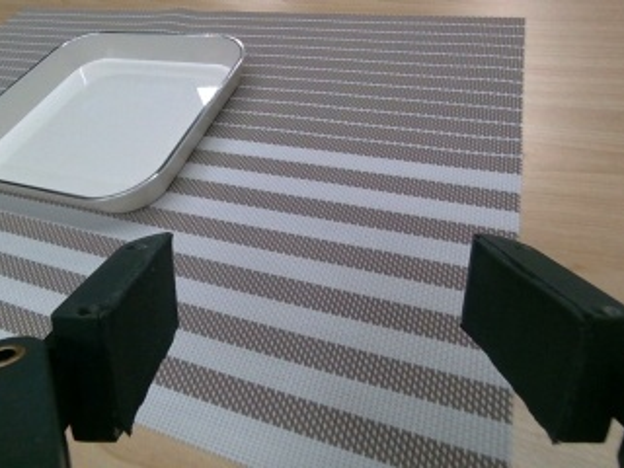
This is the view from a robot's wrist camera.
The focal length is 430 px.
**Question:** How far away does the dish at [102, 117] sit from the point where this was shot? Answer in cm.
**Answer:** 26.8 centimeters.

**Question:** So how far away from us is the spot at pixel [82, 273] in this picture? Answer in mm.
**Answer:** 189 millimeters.

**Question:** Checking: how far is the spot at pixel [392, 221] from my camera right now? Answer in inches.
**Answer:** 7.6 inches.

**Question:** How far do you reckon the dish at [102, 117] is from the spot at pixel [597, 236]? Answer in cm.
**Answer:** 27.8 centimeters.

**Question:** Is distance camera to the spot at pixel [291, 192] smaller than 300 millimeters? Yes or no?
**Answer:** Yes.

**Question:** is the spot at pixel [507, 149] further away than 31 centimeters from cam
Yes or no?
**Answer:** No.

